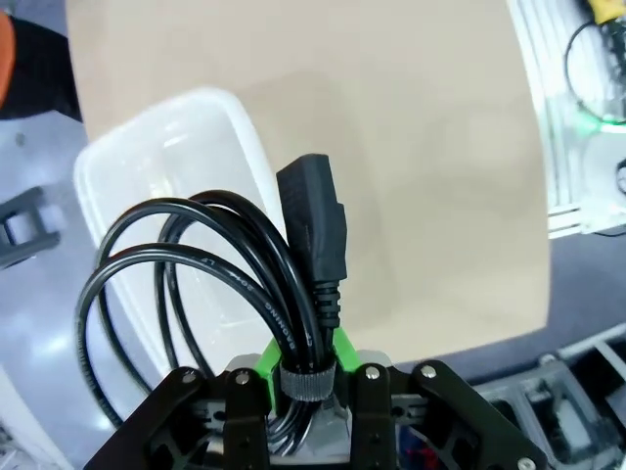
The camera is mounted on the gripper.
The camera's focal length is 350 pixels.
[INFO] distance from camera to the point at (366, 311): 46.8 centimeters
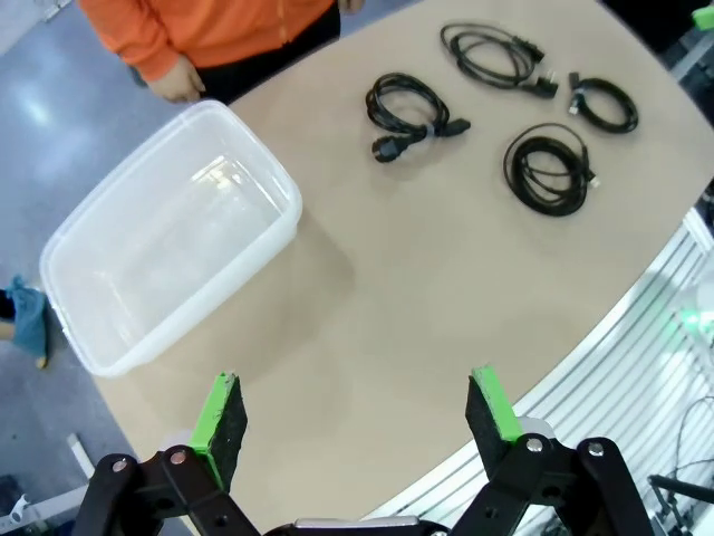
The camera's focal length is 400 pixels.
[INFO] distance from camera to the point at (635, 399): 61.6 centimeters
